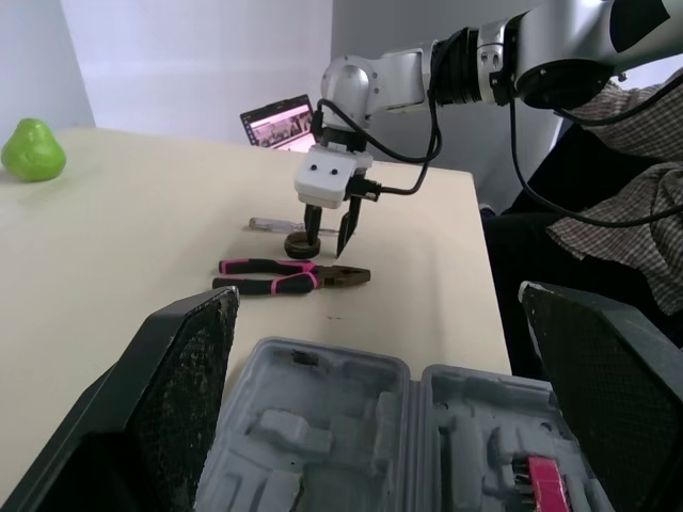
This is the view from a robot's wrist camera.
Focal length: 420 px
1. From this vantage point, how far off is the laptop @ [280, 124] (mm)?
Depth: 984 mm.
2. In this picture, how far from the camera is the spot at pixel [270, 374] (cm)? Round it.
The spot at pixel [270, 374] sits about 30 cm away.
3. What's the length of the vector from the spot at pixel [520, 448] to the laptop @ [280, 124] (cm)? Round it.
Roughly 88 cm in a straight line.
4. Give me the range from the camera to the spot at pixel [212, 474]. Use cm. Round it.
It's roughly 24 cm from the lens.
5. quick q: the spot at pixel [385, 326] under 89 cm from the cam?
yes
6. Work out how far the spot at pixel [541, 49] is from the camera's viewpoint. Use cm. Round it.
About 31 cm.
